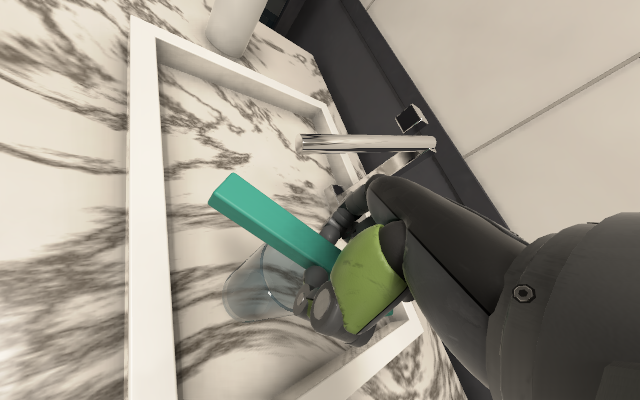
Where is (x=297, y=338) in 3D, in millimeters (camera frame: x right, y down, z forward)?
(-25, 153, 251)

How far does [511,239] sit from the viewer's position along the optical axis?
67 mm

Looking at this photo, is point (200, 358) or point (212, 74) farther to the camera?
point (212, 74)

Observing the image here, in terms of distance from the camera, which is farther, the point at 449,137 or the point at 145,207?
the point at 449,137

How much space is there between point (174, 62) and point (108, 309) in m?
0.316

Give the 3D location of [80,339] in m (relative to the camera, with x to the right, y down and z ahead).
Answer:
(-0.165, 0.096, 0.157)

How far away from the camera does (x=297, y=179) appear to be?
14.96 inches

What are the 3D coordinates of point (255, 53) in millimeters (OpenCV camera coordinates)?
(-140, -317, 493)

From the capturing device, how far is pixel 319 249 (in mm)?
154

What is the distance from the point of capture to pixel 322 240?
0.523ft

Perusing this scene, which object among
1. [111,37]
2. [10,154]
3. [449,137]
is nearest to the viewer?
[10,154]

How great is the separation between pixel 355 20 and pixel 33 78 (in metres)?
0.664

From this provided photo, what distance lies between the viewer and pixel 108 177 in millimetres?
213

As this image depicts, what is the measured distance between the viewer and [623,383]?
0.025 meters

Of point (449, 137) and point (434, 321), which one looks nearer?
point (434, 321)

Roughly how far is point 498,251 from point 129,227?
0.226 m

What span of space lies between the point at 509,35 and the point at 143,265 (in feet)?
1.951

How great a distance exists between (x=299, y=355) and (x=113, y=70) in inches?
15.28

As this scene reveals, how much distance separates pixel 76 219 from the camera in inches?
7.29

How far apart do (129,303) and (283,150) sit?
29.2 cm

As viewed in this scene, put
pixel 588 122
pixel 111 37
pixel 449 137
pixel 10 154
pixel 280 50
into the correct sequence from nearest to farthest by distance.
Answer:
pixel 10 154
pixel 111 37
pixel 588 122
pixel 449 137
pixel 280 50

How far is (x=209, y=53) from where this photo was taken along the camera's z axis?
13.33 inches

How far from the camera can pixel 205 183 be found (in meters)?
0.272
